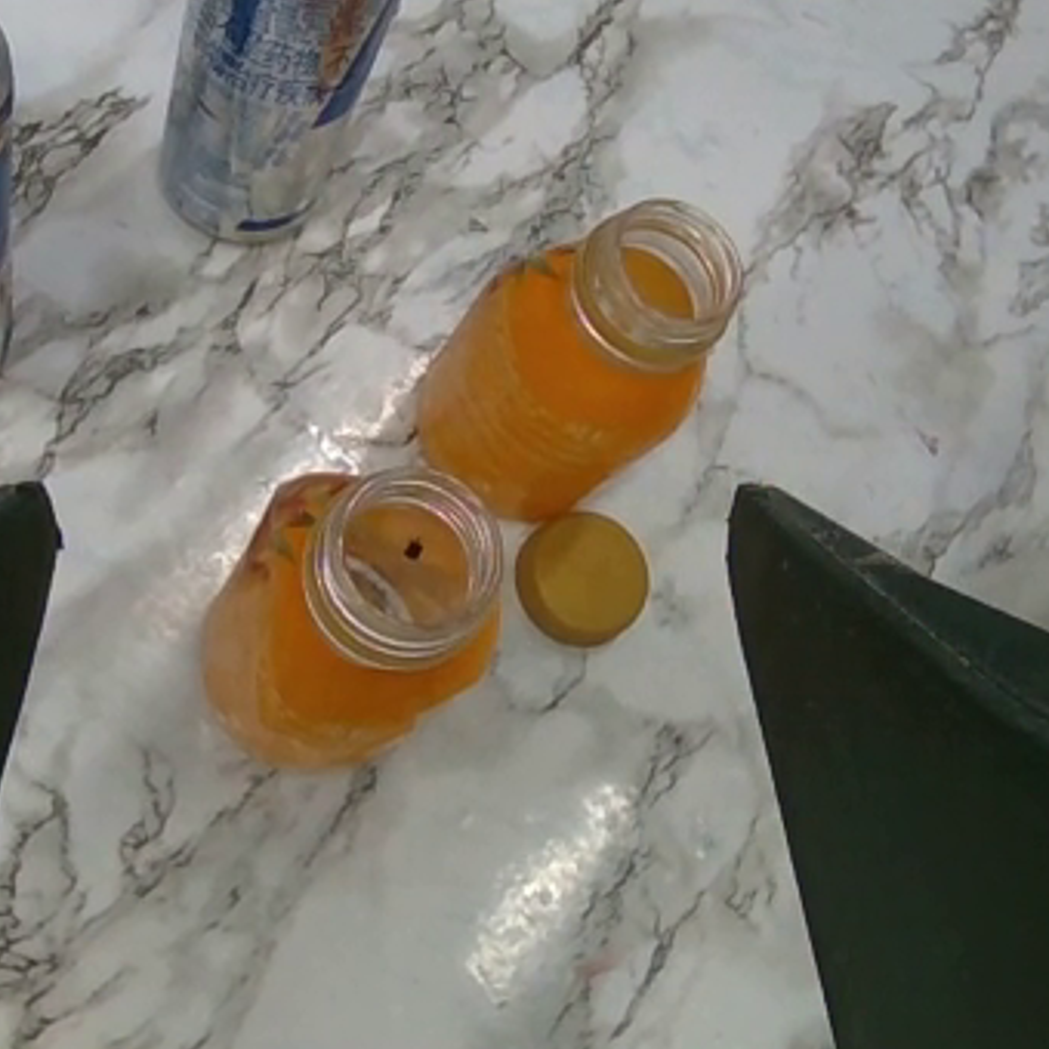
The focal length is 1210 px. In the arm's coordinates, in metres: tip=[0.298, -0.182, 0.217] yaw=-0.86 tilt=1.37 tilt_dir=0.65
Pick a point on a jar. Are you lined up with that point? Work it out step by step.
Jar: at (569, 371)
Spot straight below the gripper: (198, 770)
Offset right in the picture ≈ 0.073 m
Offset up in the picture ≈ 0.085 m
Picture right, in the arm's axes = (cos(yaw), sin(yaw)) = (cos(-0.86), sin(-0.86)) = (0.652, -0.758)
Picture up, in the arm's axes = (-sin(yaw), cos(yaw)) = (0.758, 0.652)
Move = offset right · picture right + offset up · picture up = 0.073 · (0.652, -0.758) + 0.085 · (0.758, 0.652) = (0.112, 0.000) m
Target = tip + move = (0.298, -0.182) + (0.112, 0.000) = (0.410, -0.182) m
Length of the move = √(0.112² + 0.000²) = 0.112 m
Lined up (within 0.02 m)? 0.112 ≥ 0.02, so no
